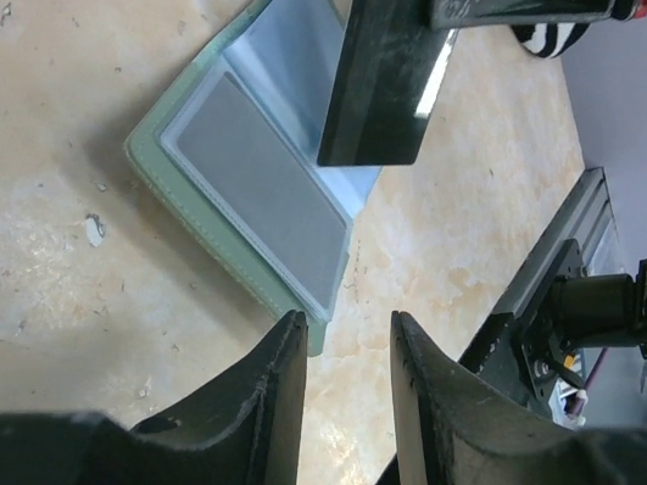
<question>Find the distance between the thin black rectangular credit card @ [389, 67] and the camera. Tell me briefly.</question>
<answer>0.213 m, roughly.</answer>
<question>Judge whether pixel [565, 394] lies more than 0.91 m away from the camera.</question>
<answer>Nope.</answer>
<question>Say the depth of pixel [65, 407]. Tell me briefly.</question>
<answer>Approximately 0.152 m.</answer>
<question>Depth to pixel [78, 134], please. Tell me briefly.</question>
<answer>0.165 m or so.</answer>
<question>Say which is nearer to the lens: pixel [201, 194] or pixel [263, 483]. Tell me briefly.</question>
<answer>Should be pixel [263, 483].</answer>
<question>Does the camera see pixel [60, 172] from a shorter distance than pixel [305, 29]?</question>
<answer>Yep.</answer>
<question>How much is the distance from the thin black rectangular credit card @ [389, 67] to pixel [263, 483]? Tell me briefly.</question>
<answer>~0.177 m</answer>
<question>Taking depth into account, what's the distance between pixel [565, 394] and pixel [65, 407]? Tell me briefly.</question>
<answer>About 0.439 m, straight-line.</answer>
